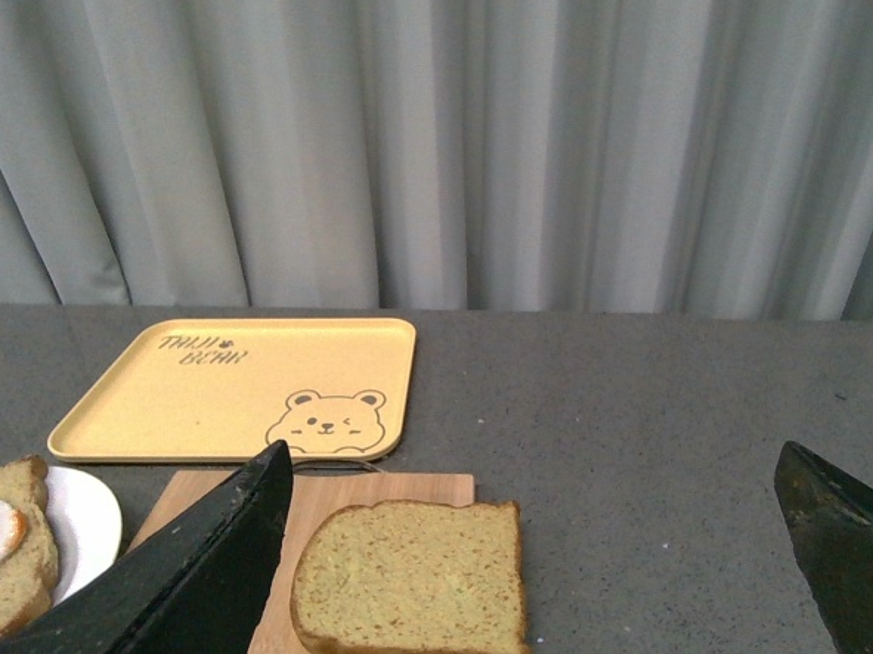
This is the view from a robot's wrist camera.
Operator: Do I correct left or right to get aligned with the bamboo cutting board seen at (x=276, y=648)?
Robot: left
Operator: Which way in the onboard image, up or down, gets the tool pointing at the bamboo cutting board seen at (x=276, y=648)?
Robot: down
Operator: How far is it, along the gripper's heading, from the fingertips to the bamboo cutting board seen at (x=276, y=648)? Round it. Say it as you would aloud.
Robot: thirteen centimetres
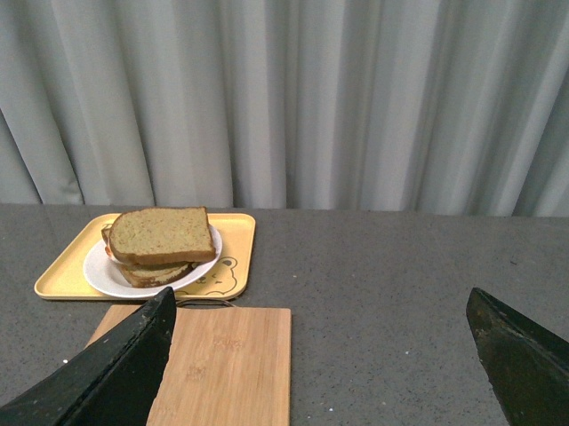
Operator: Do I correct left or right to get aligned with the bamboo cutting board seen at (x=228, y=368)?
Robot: left
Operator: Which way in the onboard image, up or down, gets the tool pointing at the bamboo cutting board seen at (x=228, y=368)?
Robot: down
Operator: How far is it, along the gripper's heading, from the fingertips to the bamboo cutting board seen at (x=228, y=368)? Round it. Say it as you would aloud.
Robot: seventeen centimetres
